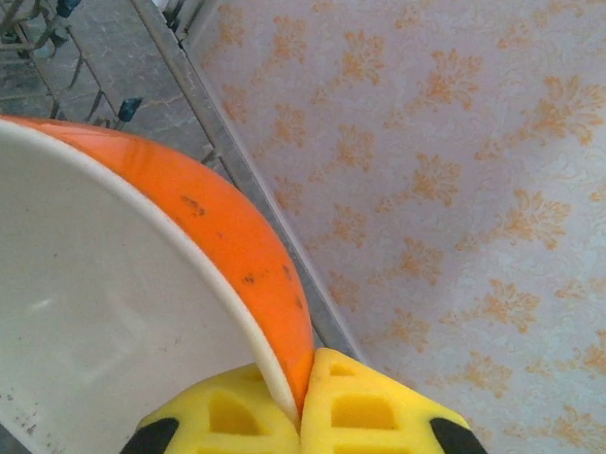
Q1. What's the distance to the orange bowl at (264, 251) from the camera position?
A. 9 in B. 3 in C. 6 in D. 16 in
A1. B

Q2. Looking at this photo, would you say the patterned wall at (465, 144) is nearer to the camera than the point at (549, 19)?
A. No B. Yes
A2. A

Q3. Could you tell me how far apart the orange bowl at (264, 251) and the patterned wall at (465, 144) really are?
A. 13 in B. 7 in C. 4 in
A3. A

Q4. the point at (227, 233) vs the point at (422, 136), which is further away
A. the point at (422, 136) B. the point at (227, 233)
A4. A

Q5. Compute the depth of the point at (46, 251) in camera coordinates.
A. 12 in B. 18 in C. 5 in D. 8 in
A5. C

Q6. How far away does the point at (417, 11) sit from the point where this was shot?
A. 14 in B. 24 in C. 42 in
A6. A

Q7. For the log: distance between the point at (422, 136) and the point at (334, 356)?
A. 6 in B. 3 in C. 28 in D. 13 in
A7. D

